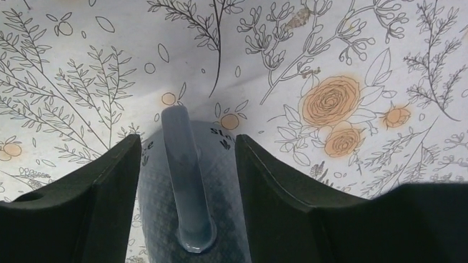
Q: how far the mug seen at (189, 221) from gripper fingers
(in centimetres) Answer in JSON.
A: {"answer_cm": 4.0}
